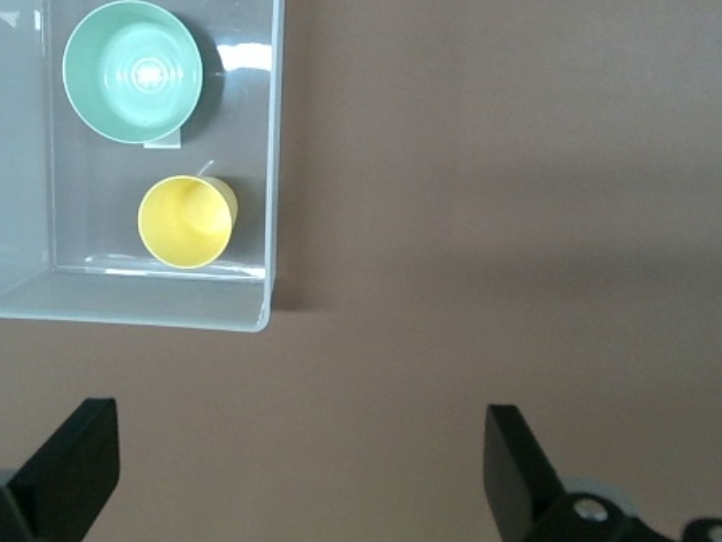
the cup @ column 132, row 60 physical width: 0.12 meters.
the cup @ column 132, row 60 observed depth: 0.57 meters.
